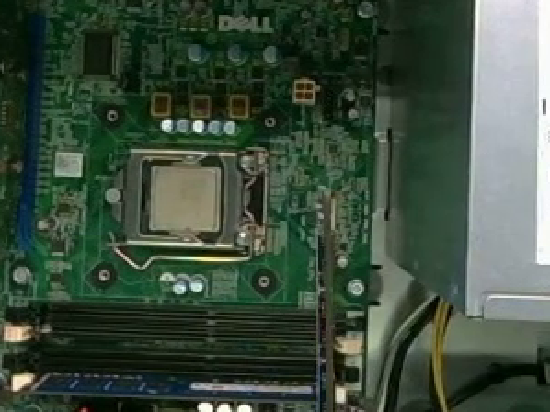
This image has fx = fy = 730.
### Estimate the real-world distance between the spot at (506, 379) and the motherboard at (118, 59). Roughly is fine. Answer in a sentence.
The spot at (506, 379) and the motherboard at (118, 59) sit about 0.24 metres from each other.

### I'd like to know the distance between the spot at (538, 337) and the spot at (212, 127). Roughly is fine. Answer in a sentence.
As the crow flies, the spot at (538, 337) to the spot at (212, 127) is 0.19 metres.

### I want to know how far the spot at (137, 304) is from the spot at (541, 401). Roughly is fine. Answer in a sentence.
The spot at (137, 304) and the spot at (541, 401) sit about 0.20 metres from each other.

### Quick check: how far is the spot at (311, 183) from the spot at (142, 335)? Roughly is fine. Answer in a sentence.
distance from the spot at (311, 183) to the spot at (142, 335) is roughly 0.11 metres

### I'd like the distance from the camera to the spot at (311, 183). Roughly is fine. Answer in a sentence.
From the viewpoint of this photo, the spot at (311, 183) is 0.35 metres away.

